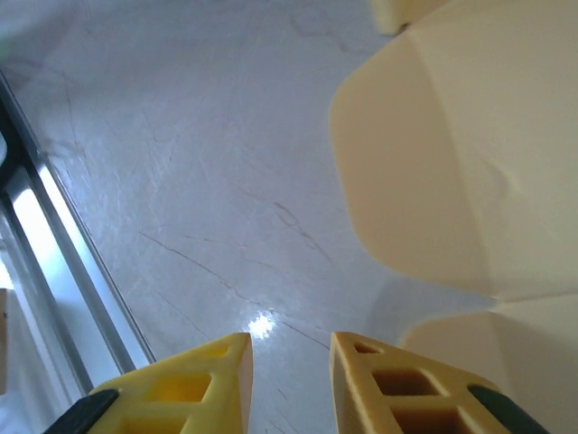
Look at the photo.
Lateral offset, tool tip to the paper box near (454, 127)?
[A] right by 5.5cm
[B] left by 5.5cm
A
Which one, up or down in the camera frame, makes the tool point straight at the paper box near (454, 127)?
[A] up
[B] down
A
What's the along-axis gap between the gripper tips and the paper box near (454, 127)?
[A] 5.3cm
[B] 2.5cm
A
